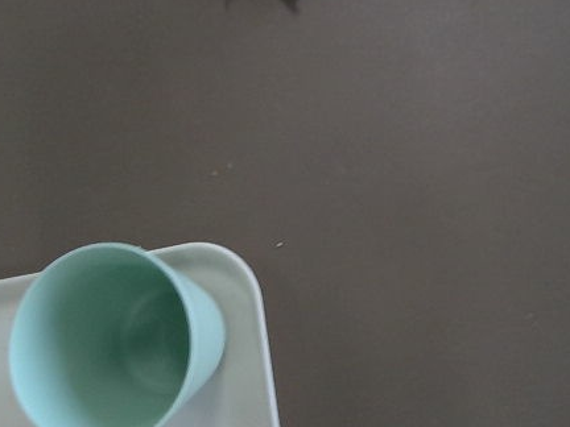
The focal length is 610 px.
* **lens-to-point x=546, y=377 distance:** 28.8 centimeters
* **lens-to-point x=525, y=48 distance:** 31.4 centimeters
* **lens-to-point x=129, y=45 distance:** 35.1 centimeters
* **lens-to-point x=129, y=116 distance:** 34.4 centimeters
